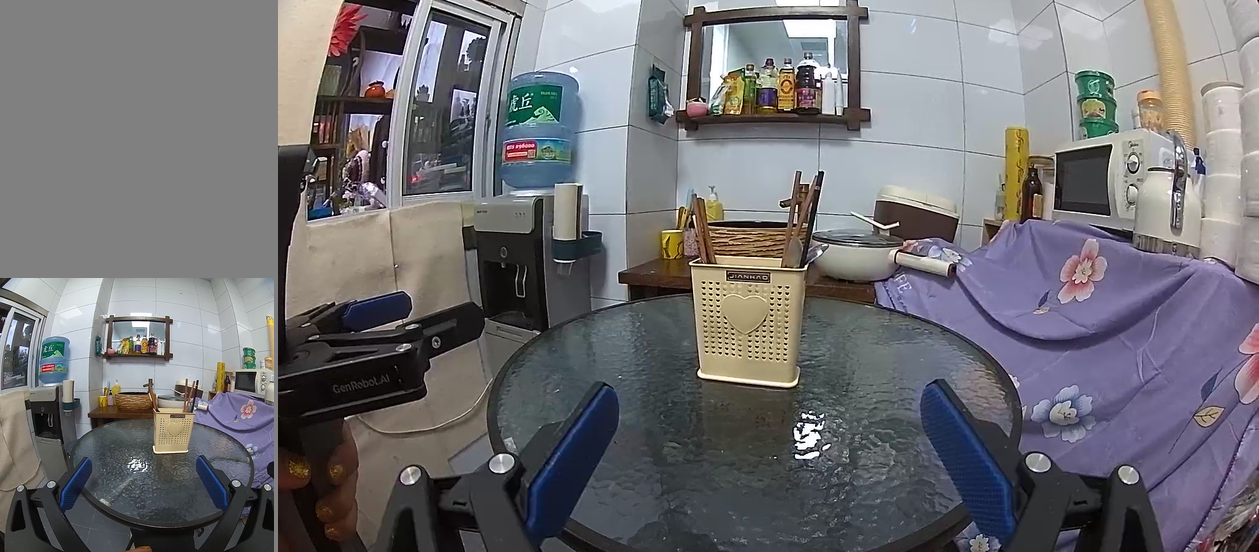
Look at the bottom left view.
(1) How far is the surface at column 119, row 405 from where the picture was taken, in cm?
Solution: Roughly 113.1 centimetres.
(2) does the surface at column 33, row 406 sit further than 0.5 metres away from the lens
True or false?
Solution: True.
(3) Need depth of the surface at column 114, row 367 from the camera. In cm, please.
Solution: Roughly 139.9 centimetres.
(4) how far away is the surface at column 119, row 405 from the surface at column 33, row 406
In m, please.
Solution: Roughly 0.769 metres.
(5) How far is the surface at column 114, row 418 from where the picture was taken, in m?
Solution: Roughly 1.108 metres.
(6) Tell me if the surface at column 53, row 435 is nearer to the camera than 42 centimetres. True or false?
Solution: False.
